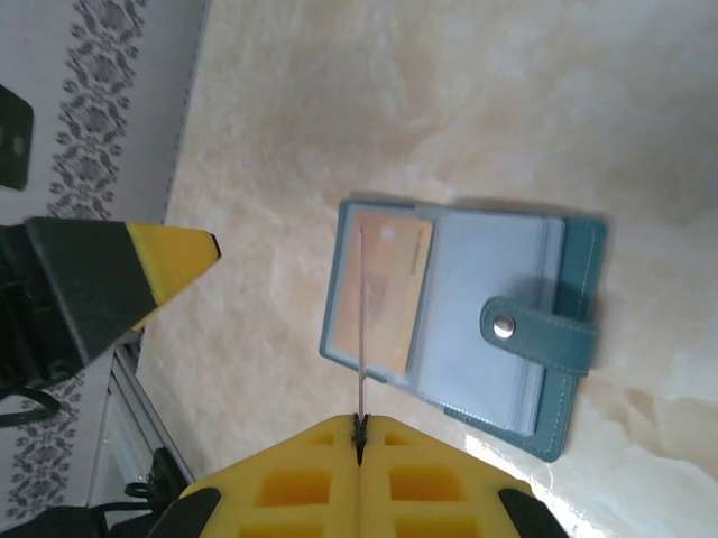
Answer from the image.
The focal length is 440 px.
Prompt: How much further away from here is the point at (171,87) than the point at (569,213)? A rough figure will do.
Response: ~0.37 metres

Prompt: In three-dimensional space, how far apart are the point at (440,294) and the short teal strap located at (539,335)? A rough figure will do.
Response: ~0.06 metres

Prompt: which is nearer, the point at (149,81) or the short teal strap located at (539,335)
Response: the short teal strap located at (539,335)

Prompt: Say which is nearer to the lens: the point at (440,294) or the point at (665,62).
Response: the point at (665,62)

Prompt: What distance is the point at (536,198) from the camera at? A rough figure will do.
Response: ~0.20 metres

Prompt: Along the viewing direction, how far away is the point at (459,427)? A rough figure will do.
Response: ~0.22 metres

